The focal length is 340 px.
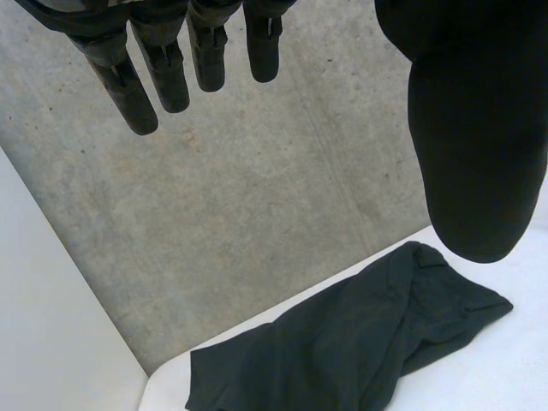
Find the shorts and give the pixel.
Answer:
[360, 351]

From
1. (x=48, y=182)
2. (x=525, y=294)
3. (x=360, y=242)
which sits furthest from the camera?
(x=360, y=242)

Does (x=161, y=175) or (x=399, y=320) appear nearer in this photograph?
(x=399, y=320)

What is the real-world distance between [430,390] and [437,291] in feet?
0.48

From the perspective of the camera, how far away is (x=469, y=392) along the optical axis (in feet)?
1.20

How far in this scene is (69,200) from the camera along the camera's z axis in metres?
0.66

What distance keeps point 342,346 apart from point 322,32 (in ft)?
1.92

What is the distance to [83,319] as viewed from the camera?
1.996 ft

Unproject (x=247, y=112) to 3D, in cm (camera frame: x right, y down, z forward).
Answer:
(-5.6, -19.4, 67.9)

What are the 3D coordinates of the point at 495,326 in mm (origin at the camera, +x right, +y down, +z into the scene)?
(281, 151, 424)

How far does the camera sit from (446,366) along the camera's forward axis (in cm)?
40.8

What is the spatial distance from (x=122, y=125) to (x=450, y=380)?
67.1cm

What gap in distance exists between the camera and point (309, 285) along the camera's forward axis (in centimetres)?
75.8

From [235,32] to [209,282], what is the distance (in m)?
0.51

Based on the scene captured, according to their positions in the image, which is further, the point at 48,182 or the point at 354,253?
the point at 354,253

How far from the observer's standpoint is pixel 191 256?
0.71 meters

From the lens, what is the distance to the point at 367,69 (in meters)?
0.70

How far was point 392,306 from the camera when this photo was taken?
0.48 m
